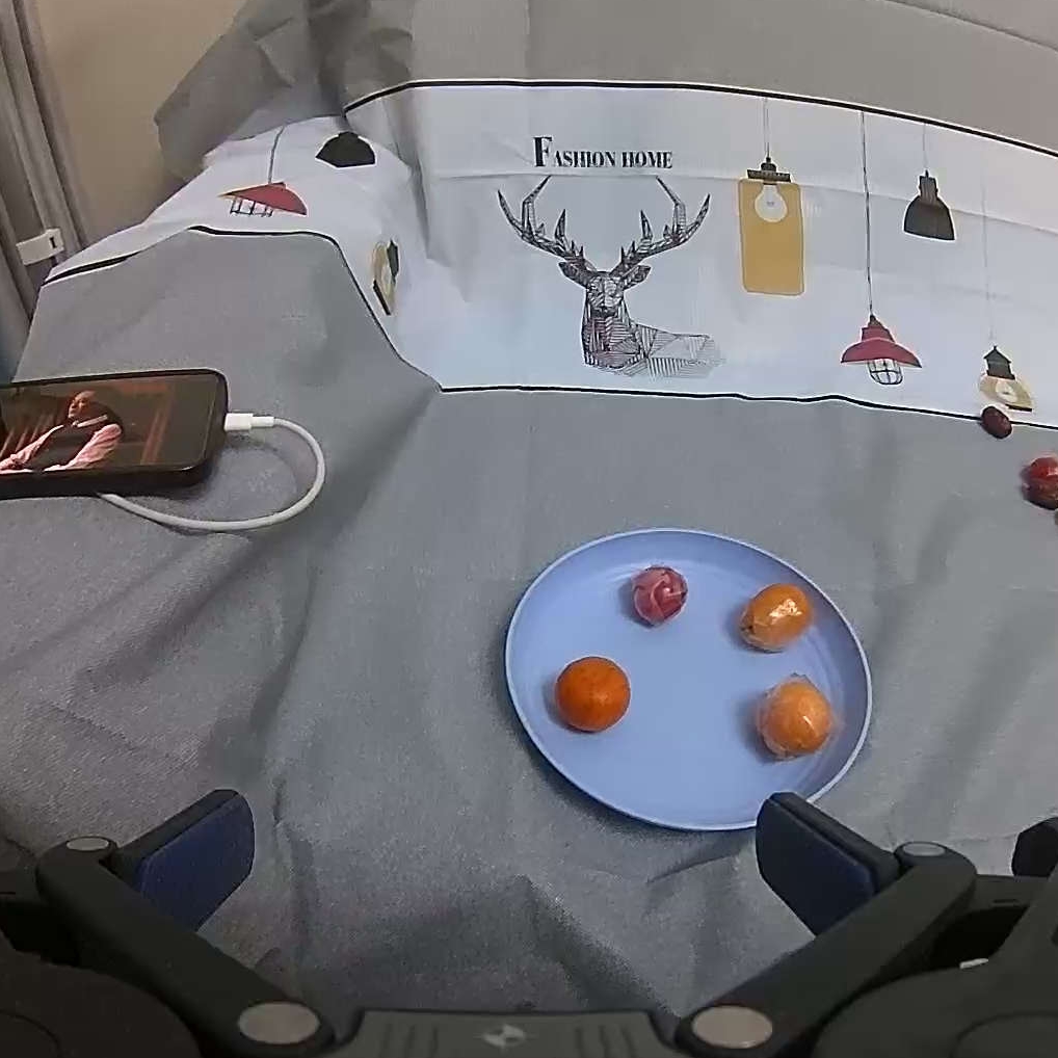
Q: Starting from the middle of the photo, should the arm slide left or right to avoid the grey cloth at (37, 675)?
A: right
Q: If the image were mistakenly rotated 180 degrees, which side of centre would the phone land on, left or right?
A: right
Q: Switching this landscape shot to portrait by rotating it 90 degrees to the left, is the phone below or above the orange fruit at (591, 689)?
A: below
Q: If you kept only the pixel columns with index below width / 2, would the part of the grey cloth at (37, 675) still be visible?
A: yes
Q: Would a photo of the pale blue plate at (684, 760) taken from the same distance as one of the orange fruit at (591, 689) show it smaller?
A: no
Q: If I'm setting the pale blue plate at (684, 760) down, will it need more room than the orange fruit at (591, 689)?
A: yes
